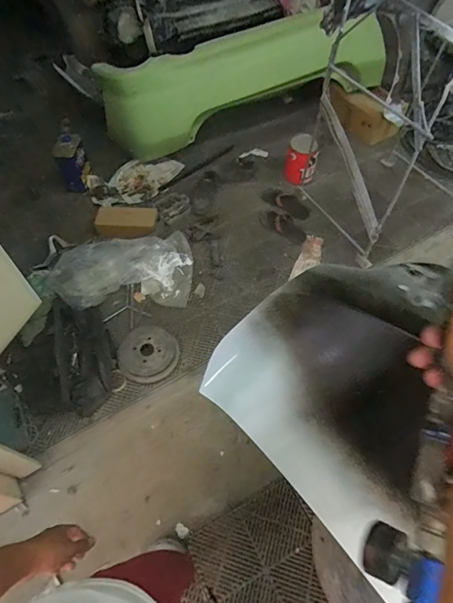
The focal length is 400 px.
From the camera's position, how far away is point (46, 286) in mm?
1613

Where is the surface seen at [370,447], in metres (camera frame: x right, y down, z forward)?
(0.217, 0.220, 0.596)

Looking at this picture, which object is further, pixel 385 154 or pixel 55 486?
pixel 385 154

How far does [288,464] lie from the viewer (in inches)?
26.31

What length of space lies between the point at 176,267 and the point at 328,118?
89.6 centimetres

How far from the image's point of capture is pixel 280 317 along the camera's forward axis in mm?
694

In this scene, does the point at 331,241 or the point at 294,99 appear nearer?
the point at 331,241

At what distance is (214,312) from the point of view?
1.75 meters

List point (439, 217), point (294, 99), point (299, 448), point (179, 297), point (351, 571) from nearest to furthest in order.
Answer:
point (299, 448), point (351, 571), point (179, 297), point (439, 217), point (294, 99)

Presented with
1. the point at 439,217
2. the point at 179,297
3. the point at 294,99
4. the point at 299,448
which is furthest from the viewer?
the point at 294,99

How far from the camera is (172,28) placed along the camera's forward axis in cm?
217.3

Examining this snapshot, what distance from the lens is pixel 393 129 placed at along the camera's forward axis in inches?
93.57

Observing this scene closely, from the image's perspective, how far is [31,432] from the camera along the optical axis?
4.685 feet

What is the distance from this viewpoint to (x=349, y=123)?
7.746 ft

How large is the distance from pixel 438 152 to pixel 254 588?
2351mm

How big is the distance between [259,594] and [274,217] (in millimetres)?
1558

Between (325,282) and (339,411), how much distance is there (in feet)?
0.68

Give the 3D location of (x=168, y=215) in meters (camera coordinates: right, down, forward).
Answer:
(-0.291, -0.429, 1.972)

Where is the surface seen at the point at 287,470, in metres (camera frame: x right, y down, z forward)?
(0.104, 0.287, 0.669)

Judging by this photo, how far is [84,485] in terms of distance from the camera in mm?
1372

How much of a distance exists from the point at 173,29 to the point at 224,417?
208.2 centimetres

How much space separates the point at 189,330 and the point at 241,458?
568 millimetres

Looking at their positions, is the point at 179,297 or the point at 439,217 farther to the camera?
the point at 439,217
